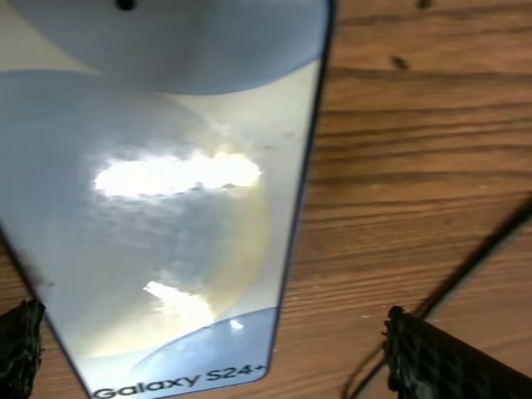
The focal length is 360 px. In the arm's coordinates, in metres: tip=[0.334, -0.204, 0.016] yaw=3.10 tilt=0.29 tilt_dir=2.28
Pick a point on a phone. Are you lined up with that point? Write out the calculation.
Phone: pixel (123, 109)
Where the gripper would land: (205, 280)
Error right in the picture ≈ -0.015 m
Error up in the picture ≈ 0.055 m
Picture right, in the arm's axes = (cos(yaw), sin(yaw)) = (cos(3.10), sin(3.10)) = (-0.999, 0.042)
Picture up, in the arm's axes = (-sin(yaw), cos(yaw)) = (-0.042, -0.999)
Move = error right · picture right + error up · picture up = -0.015 · (-0.999, 0.042) + 0.055 · (-0.042, -0.999) = (0.013, -0.056) m
New position = tip + move = (0.334, -0.204) + (0.013, -0.056) = (0.347, -0.260) m
Distance to move = √(0.013² + (-0.056)²) = 0.057 m
Lined up (within 0.02 m)? 0.057 ≥ 0.02, so no
